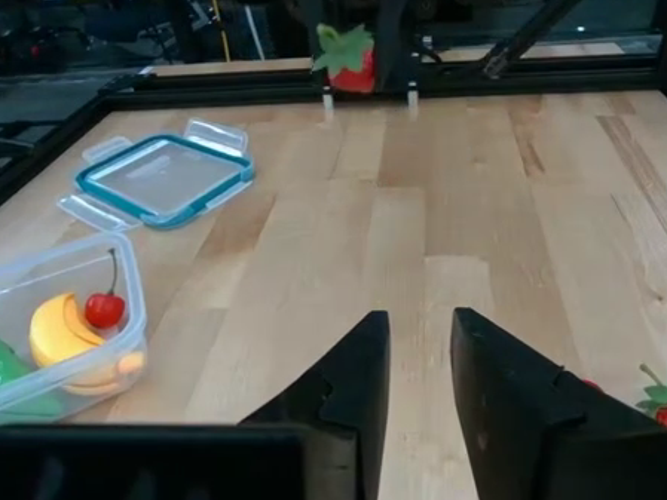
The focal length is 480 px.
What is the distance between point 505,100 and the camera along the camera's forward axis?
1.875 feet

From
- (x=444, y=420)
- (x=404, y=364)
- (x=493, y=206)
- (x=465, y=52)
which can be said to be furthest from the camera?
(x=465, y=52)

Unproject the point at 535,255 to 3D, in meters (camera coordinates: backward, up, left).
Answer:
(-0.355, -0.004, -0.155)

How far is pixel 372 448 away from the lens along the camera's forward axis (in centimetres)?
7.2

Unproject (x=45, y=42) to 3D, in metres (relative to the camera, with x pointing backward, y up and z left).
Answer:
(-3.550, 1.464, 2.016)

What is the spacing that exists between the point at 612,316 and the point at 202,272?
302mm

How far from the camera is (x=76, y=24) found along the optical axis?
3.410 meters

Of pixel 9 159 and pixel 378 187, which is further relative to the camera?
pixel 9 159

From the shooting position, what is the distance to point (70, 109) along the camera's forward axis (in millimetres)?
3088

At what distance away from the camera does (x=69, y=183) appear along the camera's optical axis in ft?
1.761

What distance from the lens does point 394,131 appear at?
0.543m

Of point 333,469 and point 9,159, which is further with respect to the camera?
point 9,159

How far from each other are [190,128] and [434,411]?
0.441 metres

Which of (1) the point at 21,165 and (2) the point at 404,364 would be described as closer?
(2) the point at 404,364

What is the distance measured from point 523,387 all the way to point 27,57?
439.3cm

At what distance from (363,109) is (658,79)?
358mm

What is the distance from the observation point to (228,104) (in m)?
0.655

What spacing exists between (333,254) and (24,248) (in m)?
0.281

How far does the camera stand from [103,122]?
65.8 centimetres

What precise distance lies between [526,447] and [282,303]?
11.69 inches

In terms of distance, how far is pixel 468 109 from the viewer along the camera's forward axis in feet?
1.854

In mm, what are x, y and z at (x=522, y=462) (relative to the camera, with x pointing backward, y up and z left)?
(-64, -29, -26)

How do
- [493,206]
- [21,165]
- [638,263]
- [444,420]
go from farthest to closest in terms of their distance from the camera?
[21,165] → [493,206] → [638,263] → [444,420]
